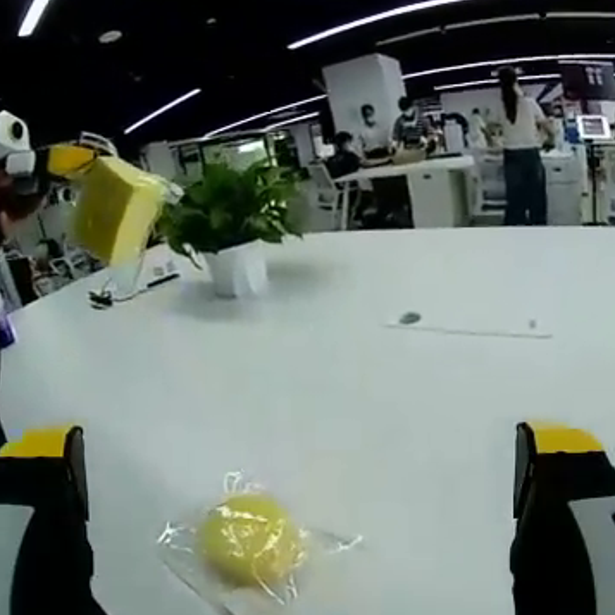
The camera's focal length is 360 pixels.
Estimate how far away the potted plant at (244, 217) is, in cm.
88.0
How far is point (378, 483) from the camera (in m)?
0.302
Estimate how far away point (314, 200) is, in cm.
487.3
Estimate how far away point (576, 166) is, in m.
2.275
